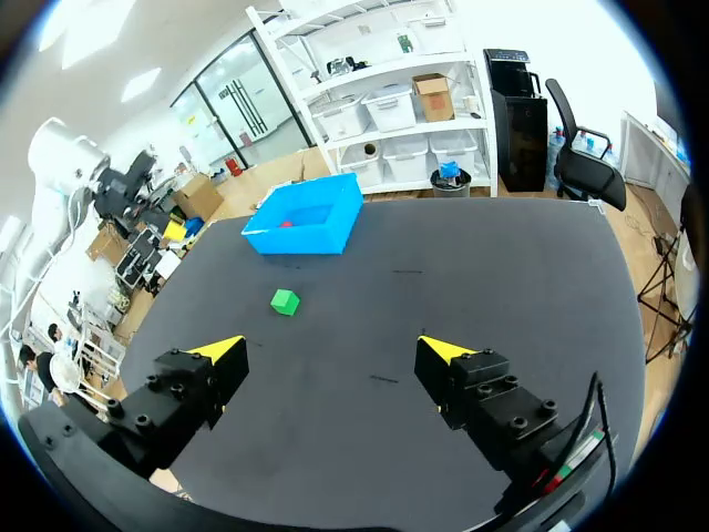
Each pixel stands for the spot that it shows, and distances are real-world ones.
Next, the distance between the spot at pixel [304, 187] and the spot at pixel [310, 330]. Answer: 33.9 centimetres.
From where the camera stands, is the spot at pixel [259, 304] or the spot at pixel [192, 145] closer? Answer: The spot at pixel [259, 304].
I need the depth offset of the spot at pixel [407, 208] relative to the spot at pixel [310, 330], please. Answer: 10.1 centimetres.
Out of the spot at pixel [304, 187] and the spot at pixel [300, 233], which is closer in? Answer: The spot at pixel [300, 233].
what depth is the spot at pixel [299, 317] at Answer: 35.8 centimetres.
